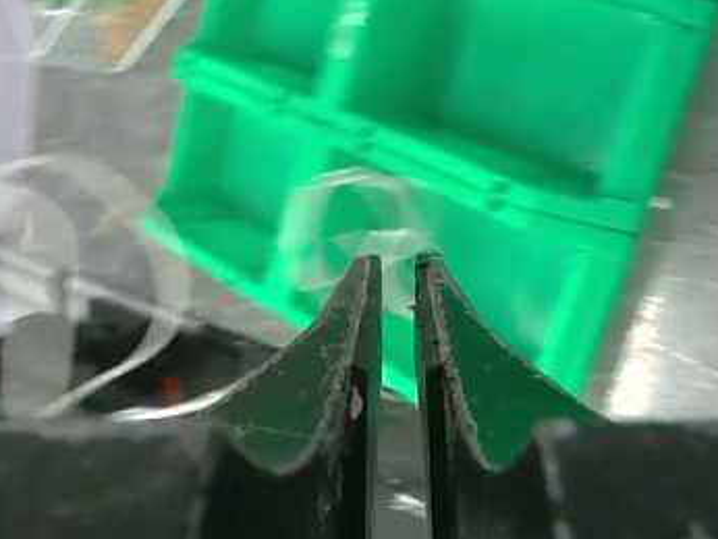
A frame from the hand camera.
TCP to the green bin near x=536, y=54 along tool axis: 27.5 centimetres.
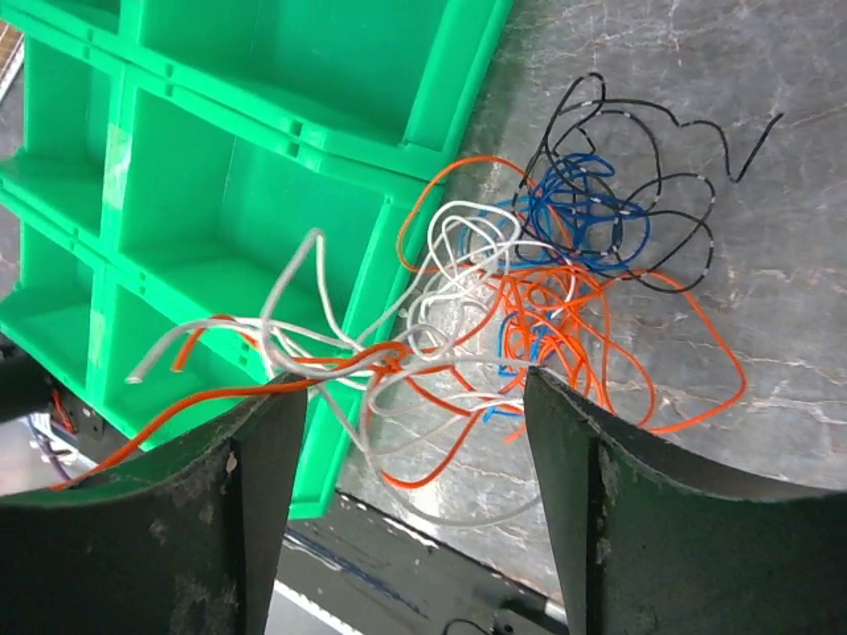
TCP to the green tray near x=225, y=200 along tool axis: 22.2 centimetres.
